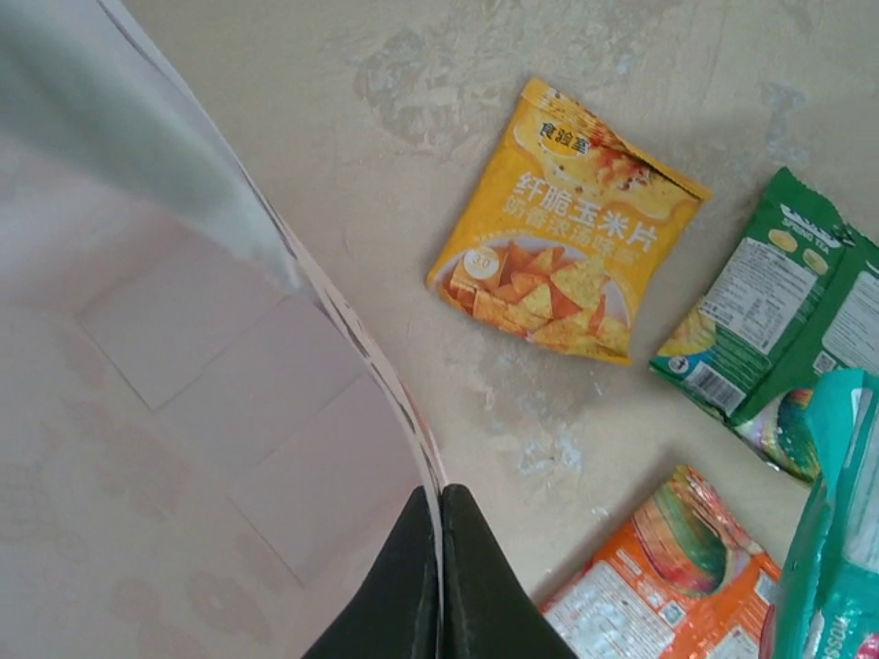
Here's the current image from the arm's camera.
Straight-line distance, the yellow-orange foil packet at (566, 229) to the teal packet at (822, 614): 8.5 in.
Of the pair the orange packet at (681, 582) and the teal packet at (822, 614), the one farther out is the orange packet.
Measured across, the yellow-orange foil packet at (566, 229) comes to 4.6 in.
